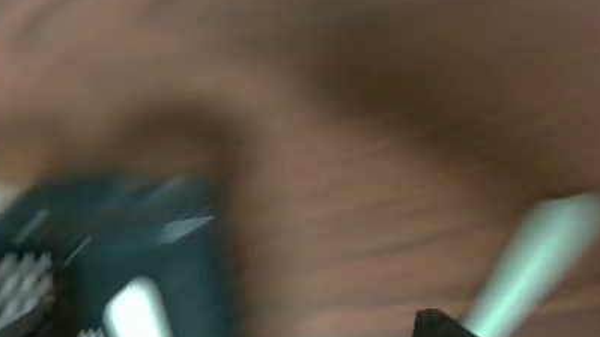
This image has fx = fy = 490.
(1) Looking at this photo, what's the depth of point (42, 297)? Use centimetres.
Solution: 29.6cm, roughly.
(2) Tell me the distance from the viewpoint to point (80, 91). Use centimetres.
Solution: Estimated at 33.7cm.
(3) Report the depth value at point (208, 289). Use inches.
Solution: It's 11.9in away.
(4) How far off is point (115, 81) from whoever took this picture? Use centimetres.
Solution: Somewhere near 33.7cm.
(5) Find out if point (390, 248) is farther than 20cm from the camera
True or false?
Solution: true
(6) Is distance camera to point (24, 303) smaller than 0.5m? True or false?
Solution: true
